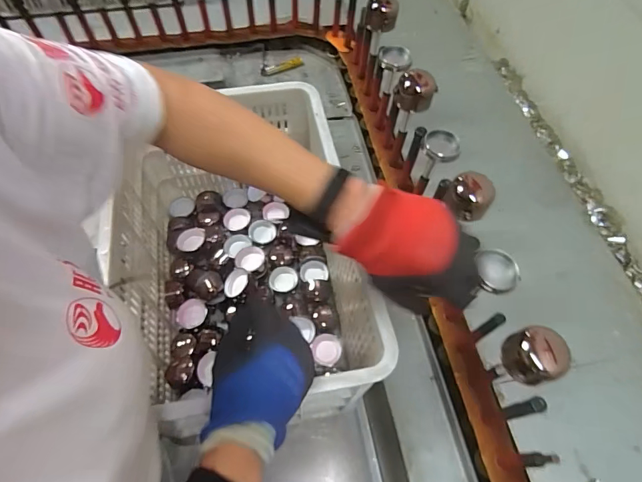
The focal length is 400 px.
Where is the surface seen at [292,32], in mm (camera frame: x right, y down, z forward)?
(-65, -481, 925)

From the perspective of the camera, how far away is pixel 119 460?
23.8 cm

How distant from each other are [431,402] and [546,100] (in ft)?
2.239

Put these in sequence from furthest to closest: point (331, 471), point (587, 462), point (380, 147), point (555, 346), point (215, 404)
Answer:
point (380, 147) > point (331, 471) > point (587, 462) > point (555, 346) > point (215, 404)

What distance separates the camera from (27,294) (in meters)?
0.223

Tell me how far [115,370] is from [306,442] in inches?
20.91

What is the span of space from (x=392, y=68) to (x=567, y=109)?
1.402ft

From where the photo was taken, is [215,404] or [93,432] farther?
[215,404]

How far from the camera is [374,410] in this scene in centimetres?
69.8

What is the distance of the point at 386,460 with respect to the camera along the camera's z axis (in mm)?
672

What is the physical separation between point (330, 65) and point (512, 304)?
637 millimetres

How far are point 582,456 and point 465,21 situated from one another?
992mm

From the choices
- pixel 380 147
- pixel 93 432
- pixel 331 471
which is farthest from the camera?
pixel 380 147

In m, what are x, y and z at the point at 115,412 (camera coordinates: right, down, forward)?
(-0.123, 0.102, 0.239)

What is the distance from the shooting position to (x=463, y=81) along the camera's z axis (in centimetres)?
91.1

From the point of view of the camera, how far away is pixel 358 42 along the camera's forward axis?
891 millimetres

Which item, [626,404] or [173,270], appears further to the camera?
[173,270]

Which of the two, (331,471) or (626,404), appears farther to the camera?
(331,471)

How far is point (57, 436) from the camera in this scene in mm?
210

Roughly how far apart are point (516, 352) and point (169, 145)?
16.52 inches

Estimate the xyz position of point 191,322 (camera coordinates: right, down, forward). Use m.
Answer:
(-0.240, 0.150, 0.743)

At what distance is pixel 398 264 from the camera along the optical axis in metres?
0.377

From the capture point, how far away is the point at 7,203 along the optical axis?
245mm
